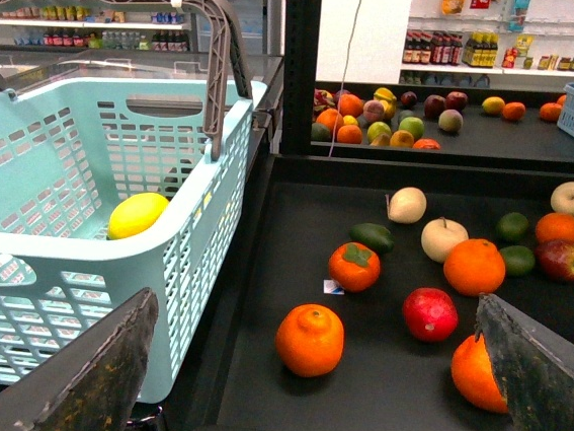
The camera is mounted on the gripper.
measured depth of the lemon seen at (x=138, y=215) (inches): 19
far object the spot at (x=403, y=357) vs the spot at (x=271, y=121): spot at (x=271, y=121)
deeper of the spot at (x=55, y=274) and the spot at (x=170, y=104): spot at (x=170, y=104)
camera distance the spot at (x=1, y=119) minus the spot at (x=104, y=292) (inches): 7
measured depth of the spot at (x=207, y=238) (inches): 15
Distance (the lemon seen at (x=138, y=215), the spot at (x=1, y=119)) (inches): 7
the spot at (x=207, y=238) ↔ the spot at (x=104, y=292) distance (inches): 5
